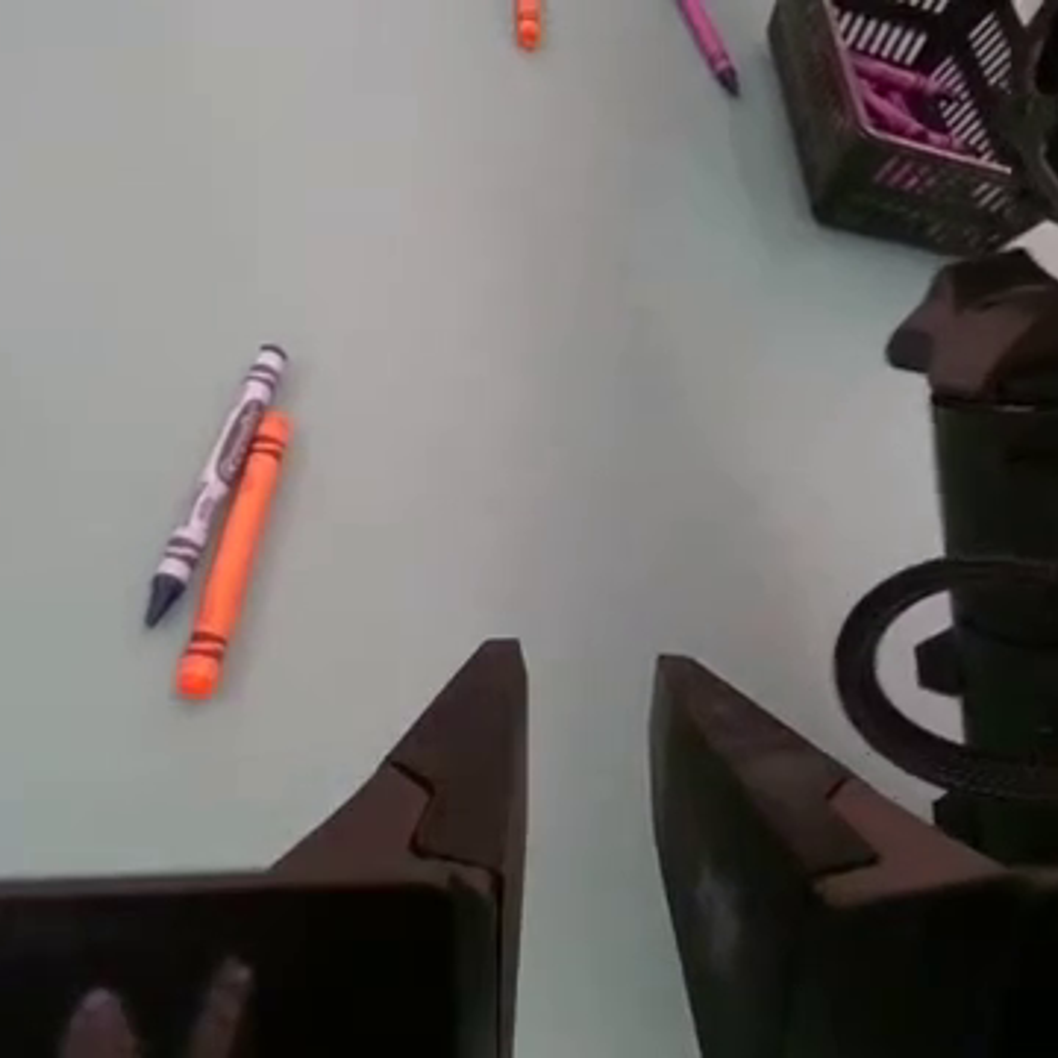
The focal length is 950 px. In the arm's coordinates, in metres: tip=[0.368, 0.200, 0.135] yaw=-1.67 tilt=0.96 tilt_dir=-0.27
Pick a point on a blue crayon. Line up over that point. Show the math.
Blue crayon: at (216, 483)
Spot straight below the gripper: (414, 924)
Gap right in the image ≈ -0.062 m
Gap up in the image ≈ 0.104 m
Image right, in the arm's axes = (cos(yaw), sin(yaw)) = (cos(-1.67), sin(-1.67)) = (-0.099, -0.995)
Image up, in the arm's axes = (-sin(yaw), cos(yaw)) = (0.995, -0.099)
Move = gap right × image right + gap up × image up = -0.062 × (-0.099, -0.995) + 0.104 × (0.995, -0.099) = (0.110, 0.051) m
Target = tip + move = (0.368, 0.200) + (0.110, 0.051) = (0.478, 0.251) m
Length of the move = √(0.110² + 0.051²) = 0.121 m
Lined up before the move (within 0.02 m)? 0.121 ≥ 0.02, so no
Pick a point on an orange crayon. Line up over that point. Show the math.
Orange crayon: at (236, 559)
Spot straight below the gripper: (414, 924)
Gap right in the image ≈ -0.052 m
Gap up in the image ≈ 0.083 m
Image right, in the arm's axes = (cos(yaw), sin(yaw)) = (cos(-1.67), sin(-1.67)) = (-0.099, -0.995)
Image up, in the arm's axes = (-sin(yaw), cos(yaw)) = (0.995, -0.099)
Move = gap right × image right + gap up × image up = -0.052 × (-0.099, -0.995) + 0.083 × (0.995, -0.099) = (0.088, 0.044) m
Target = tip + move = (0.368, 0.200) + (0.088, 0.044) = (0.456, 0.244) m
Length of the move = √(0.088² + 0.044²) = 0.098 m
Lined up before the move (within 0.02 m)? 0.098 ≥ 0.02, so no
